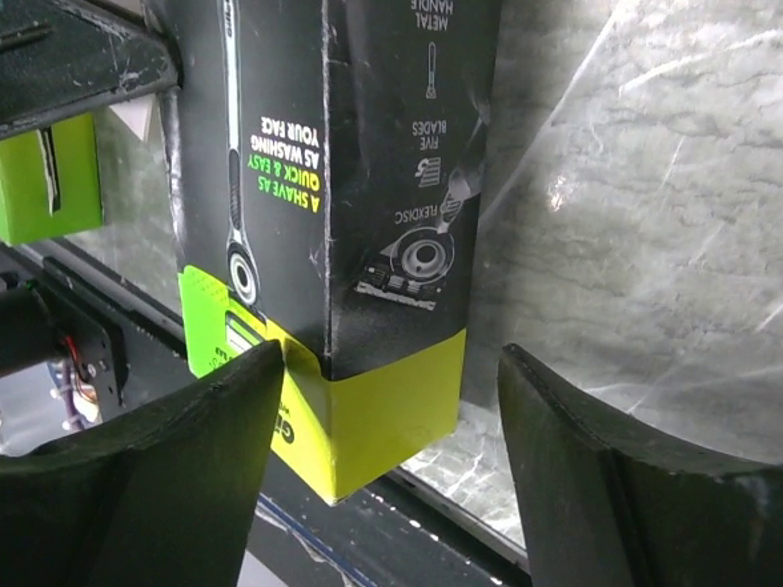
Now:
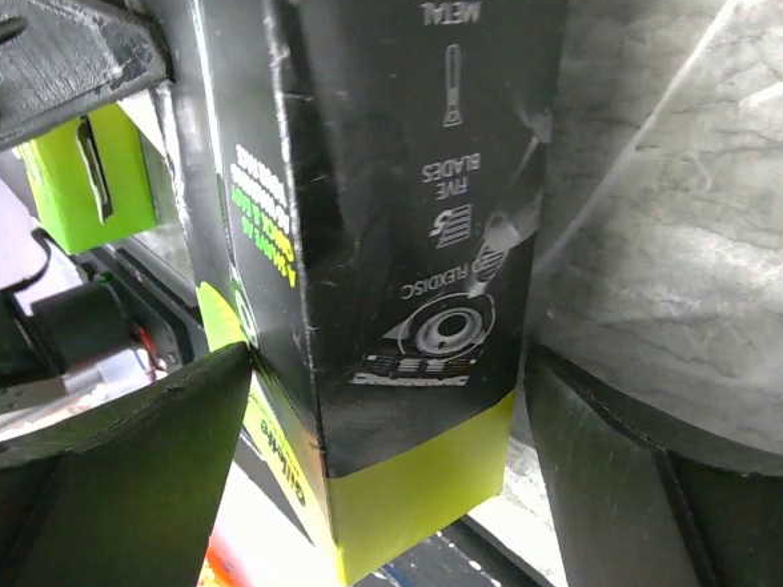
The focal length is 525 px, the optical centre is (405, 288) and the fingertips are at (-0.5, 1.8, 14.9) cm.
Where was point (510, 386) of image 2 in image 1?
[463, 324]
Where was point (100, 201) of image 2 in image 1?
[52, 194]
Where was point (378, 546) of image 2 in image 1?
[362, 462]
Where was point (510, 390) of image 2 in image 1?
[463, 328]
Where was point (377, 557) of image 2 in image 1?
[359, 474]
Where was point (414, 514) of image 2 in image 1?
[392, 431]
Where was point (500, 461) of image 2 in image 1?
[453, 393]
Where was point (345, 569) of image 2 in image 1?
[336, 482]
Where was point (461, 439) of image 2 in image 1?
[428, 363]
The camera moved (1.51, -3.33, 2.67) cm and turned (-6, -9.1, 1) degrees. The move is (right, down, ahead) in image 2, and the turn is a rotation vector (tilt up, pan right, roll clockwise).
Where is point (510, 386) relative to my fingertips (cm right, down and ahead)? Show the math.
In image 1: (463, 324)
Lens distortion: small
With the camera's turn undone = (463, 324) rotated by (6, 9.1, -1) degrees = (550, 267)
Shift in y = 267 − 386 = -119 px
Pixels from centre = 267 − 288 = -21 px
Depth = (focal length × move down − pixels from centre × move ahead) ÷ shift = (525 × (-3.33) − (-21) × 2.67) ÷ (-119) = (-1748.25 − (-56.07)) ÷ (-119) = -1692.18 ÷ (-119) = 14.2 cm
Right of the camera = (x − centre x) × depth ÷ focal length = (510 − 405) × 14.2 ÷ 525 = 2.8 cm
Down from the camera = (y − centre y) × depth ÷ focal length = (386 − 288) × 14.2 ÷ 525 = 2.7 cm
From the fingertips = (right, down, depth) − fingertips = (2.8, 2.7, 14.2) − (-0.5, 1.8, 14.9) = (3.3, 0.9, -0.7) cm
If I closed now, would that point be between the fingertips? maybe
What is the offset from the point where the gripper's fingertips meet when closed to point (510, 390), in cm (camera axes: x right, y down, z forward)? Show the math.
In image 1: (463, 328)
Lens distortion: small
With the camera's turn undone = (463, 328) rotated by (6, 9.1, -1) degrees = (550, 271)
Shift in y = 271 − 390 = -119 px
Pixels from centre = 271 − 288 = -17 px
Depth = (focal length × move down − pixels from centre × move ahead) ÷ shift = (525 × (-3.33) − (-17) × 2.67) ÷ (-119) = (-1748.25 − (-45.39)) ÷ (-119) = -1702.86 ÷ (-119) = 14.3 cm
Right of the camera = (x − centre x) × depth ÷ focal length = (510 − 405) × 14.3 ÷ 525 = 2.9 cm
Down from the camera = (y − centre y) × depth ÷ focal length = (390 − 288) × 14.3 ÷ 525 = 2.8 cm
From the fingertips = (right, down, depth) − fingertips = (2.9, 2.8, 14.3) − (-0.5, 1.8, 14.9) = (3.4, 1.0, -0.6) cm
If I closed now, would that point be between the fingertips? maybe
